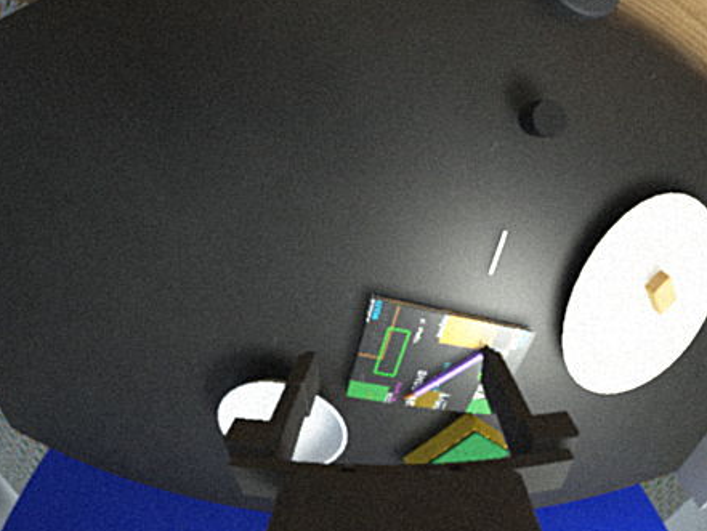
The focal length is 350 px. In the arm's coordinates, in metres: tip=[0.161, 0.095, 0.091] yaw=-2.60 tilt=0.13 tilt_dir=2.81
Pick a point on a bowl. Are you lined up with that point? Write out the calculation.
Bowl: at (316, 430)
Going straight down, the gripper lands at: (384, 262)
Offset right in the image: about -0.089 m
Offset up in the image: about -0.203 m
Image right, in the arm's axes = (cos(yaw), sin(yaw)) = (cos(-2.60), sin(-2.60)) = (-0.857, -0.516)
Image up, in the arm's axes = (-sin(yaw), cos(yaw)) = (0.516, -0.857)
Move = offset right * image right + offset up * image up = -0.089 * (-0.857, -0.516) + (-0.203) * (0.516, -0.857) = (-0.028, 0.220) m
Goal = tip + move = (0.161, 0.095) + (-0.028, 0.220) = (0.133, 0.315) m
Length of the move = sqrt((-0.028)^2 + 0.220^2) = 0.222 m
Lined up (within 0.02 m)? 0.222 >= 0.02, so no
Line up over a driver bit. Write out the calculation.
Driver bit: at (497, 252)
Going straight down, the gripper lands at: (384, 262)
Offset right in the image: about 0.105 m
Offset up in the image: about 0.007 m
Image right, in the arm's axes = (cos(yaw), sin(yaw)) = (cos(-2.60), sin(-2.60)) = (-0.857, -0.516)
Image up, in the arm's axes = (-sin(yaw), cos(yaw)) = (0.516, -0.857)
Move = offset right * image right + offset up * image up = 0.105 * (-0.857, -0.516) + 0.007 * (0.516, -0.857) = (-0.086, -0.060) m
Goal = tip + move = (0.161, 0.095) + (-0.086, -0.060) = (0.075, 0.035) m
Length of the move = sqrt((-0.086)^2 + (-0.060)^2) = 0.105 m
Lined up already (within 0.02 m)? 0.105 >= 0.02, so no
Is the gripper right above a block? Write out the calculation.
Block: at (661, 292)
Going straight down, the gripper lands at: (384, 262)
Offset right in the image: about 0.317 m
Offset up in the image: about -0.039 m
Image right, in the arm's axes = (cos(yaw), sin(yaw)) = (cos(-2.60), sin(-2.60)) = (-0.857, -0.516)
Image up, in the arm's axes = (-sin(yaw), cos(yaw)) = (0.516, -0.857)
Move = offset right * image right + offset up * image up = 0.317 * (-0.857, -0.516) + (-0.039) * (0.516, -0.857) = (-0.292, -0.130) m
Goal = tip + move = (0.161, 0.095) + (-0.292, -0.130) = (-0.131, -0.035) m
Length of the move = sqrt((-0.292)^2 + (-0.130)^2) = 0.320 m
Lined up (within 0.02 m)? 0.320 >= 0.02, so no
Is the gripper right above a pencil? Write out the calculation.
Pencil: at (446, 372)
Going straight down, the gripper lands at: (384, 262)
Offset right in the image: about 0.058 m
Offset up in the image: about -0.113 m
Image right, in the arm's axes = (cos(yaw), sin(yaw)) = (cos(-2.60), sin(-2.60)) = (-0.857, -0.516)
Image up, in the arm's axes = (-sin(yaw), cos(yaw)) = (0.516, -0.857)
Move = offset right * image right + offset up * image up = 0.058 * (-0.857, -0.516) + (-0.113) * (0.516, -0.857) = (-0.108, 0.067) m
Goal = tip + move = (0.161, 0.095) + (-0.108, 0.067) = (0.053, 0.162) m
Length of the move = sqrt((-0.108)^2 + 0.067^2) = 0.127 m
Lined up (within 0.02 m)? 0.127 >= 0.02, so no
